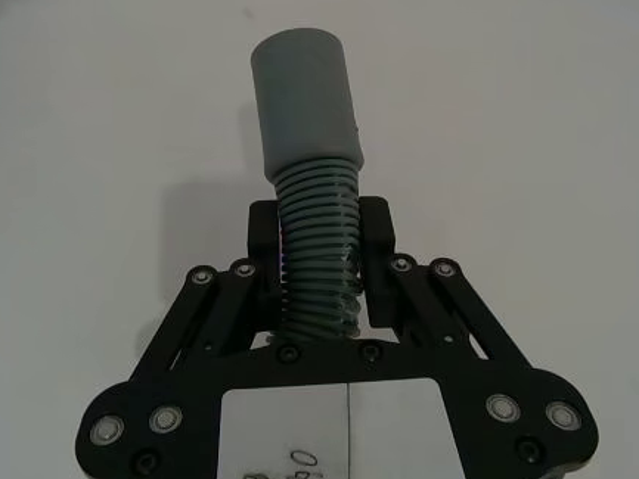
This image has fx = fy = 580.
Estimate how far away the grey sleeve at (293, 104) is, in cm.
17.7
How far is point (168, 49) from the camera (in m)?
0.248
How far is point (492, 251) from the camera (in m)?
0.202
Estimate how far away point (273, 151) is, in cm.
17.1
